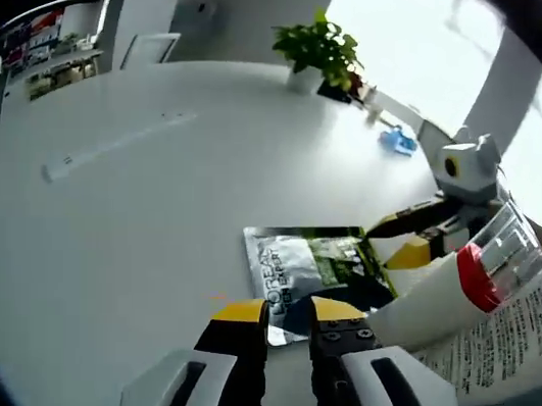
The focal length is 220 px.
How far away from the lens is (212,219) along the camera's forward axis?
21.3 cm

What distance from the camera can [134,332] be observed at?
113mm

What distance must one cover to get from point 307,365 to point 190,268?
0.124 metres

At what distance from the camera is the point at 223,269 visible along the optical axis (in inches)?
6.96

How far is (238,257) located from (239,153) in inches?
7.03

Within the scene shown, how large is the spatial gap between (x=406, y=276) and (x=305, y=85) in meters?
0.756

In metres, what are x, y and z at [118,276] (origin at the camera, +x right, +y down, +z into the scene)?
(-0.126, 0.060, 0.138)

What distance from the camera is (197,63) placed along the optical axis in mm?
816

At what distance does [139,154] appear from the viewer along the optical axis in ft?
0.828

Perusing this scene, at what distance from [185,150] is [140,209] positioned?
12.5 cm

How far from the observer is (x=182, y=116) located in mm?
362

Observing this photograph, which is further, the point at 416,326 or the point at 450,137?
the point at 450,137

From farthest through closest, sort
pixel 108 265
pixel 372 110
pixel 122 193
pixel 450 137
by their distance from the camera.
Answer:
pixel 450 137 → pixel 372 110 → pixel 122 193 → pixel 108 265

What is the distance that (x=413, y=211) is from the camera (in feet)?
0.752

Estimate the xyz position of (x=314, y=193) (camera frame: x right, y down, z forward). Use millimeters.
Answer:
(61, -14, 297)

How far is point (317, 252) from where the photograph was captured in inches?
8.57

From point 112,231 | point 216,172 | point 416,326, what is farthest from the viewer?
point 216,172

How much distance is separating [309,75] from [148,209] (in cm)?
75.3

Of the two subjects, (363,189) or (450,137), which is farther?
(450,137)

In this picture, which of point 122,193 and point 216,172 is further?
point 216,172

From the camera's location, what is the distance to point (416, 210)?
0.228 meters

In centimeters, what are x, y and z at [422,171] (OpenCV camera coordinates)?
(49.6, -10.6, 58.3)

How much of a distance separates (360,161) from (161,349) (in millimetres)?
470
